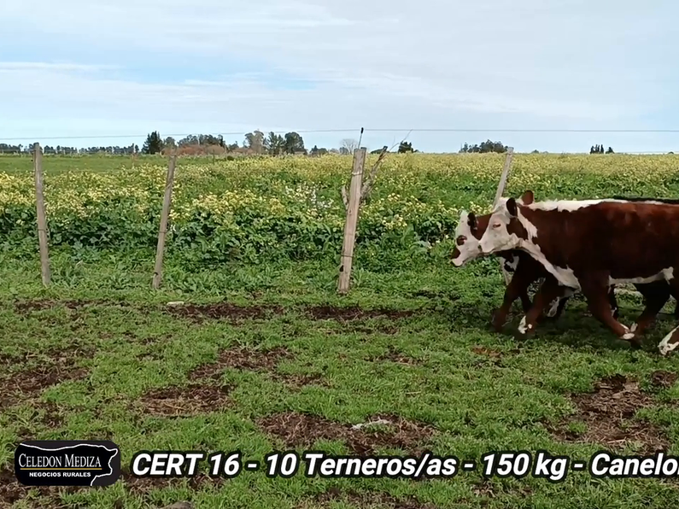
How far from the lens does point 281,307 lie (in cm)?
823

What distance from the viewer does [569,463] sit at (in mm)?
4069

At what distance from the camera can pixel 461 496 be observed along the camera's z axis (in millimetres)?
3737

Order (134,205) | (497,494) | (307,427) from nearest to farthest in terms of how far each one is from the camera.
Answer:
(497,494) → (307,427) → (134,205)

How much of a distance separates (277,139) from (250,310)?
2233cm

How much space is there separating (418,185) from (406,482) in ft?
51.3

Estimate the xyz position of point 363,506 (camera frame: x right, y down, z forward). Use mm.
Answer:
(121, 1270, 3682)

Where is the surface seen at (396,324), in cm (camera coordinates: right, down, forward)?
(59, 72, 743)

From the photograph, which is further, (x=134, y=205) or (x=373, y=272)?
(x=134, y=205)

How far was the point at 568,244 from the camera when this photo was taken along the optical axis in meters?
6.78

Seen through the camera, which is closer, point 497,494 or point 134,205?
point 497,494

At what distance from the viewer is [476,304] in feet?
27.5

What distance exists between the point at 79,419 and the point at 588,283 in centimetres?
447

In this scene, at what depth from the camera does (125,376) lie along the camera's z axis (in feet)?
18.7

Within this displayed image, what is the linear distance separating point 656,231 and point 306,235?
225 inches

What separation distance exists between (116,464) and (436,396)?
219 cm

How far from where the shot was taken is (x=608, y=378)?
221 inches

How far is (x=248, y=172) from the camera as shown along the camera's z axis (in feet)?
71.2

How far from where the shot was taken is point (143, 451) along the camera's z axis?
427cm

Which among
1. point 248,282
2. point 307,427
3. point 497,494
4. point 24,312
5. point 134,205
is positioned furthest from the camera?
point 134,205

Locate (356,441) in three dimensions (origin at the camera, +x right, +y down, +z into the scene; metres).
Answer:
(0.10, 1.14, 4.45)

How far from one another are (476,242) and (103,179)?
11328 millimetres

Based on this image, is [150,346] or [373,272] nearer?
[150,346]
